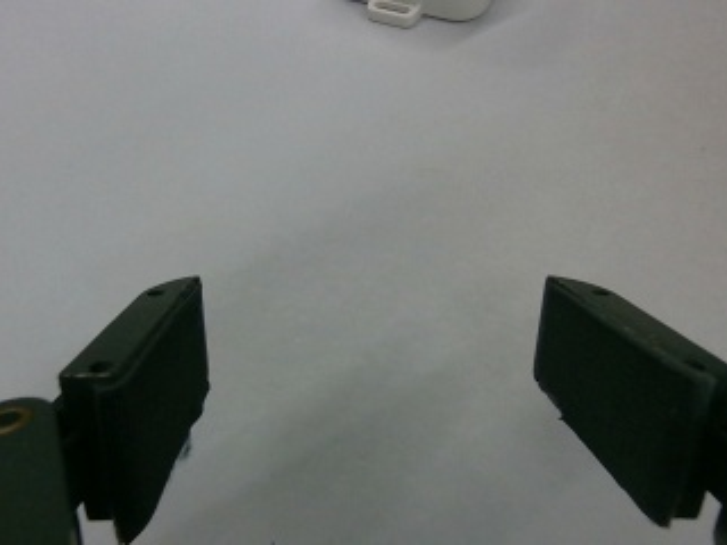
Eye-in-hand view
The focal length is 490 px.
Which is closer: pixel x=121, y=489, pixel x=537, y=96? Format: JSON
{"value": "pixel x=121, y=489"}
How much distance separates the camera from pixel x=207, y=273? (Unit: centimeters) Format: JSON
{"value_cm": 15.5}
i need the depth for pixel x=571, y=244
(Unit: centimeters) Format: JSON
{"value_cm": 15.3}
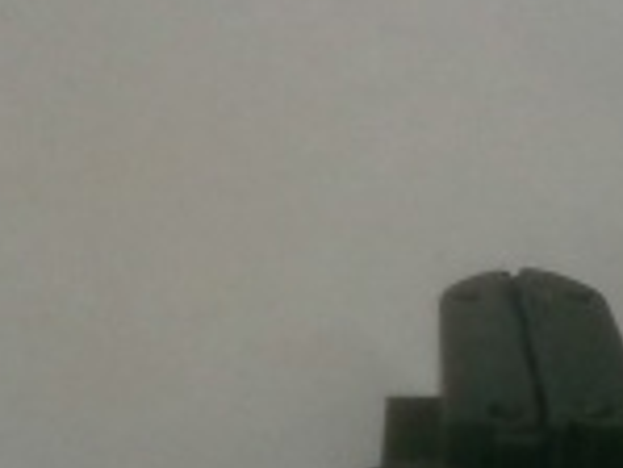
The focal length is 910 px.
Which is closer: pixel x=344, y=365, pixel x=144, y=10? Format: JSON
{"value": "pixel x=344, y=365"}
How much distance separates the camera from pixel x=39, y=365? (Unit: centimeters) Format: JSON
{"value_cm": 17.4}
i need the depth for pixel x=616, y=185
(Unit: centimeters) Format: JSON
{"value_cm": 16.1}
